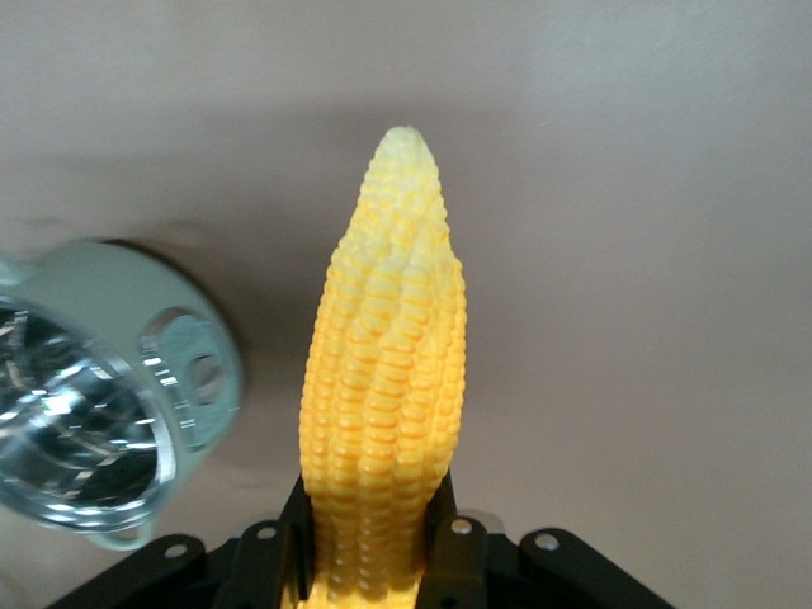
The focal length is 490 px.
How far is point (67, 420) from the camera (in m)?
0.45
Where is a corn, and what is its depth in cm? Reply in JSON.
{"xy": [385, 377], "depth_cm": 12.1}
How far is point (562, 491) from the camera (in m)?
0.50
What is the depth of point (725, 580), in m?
0.51
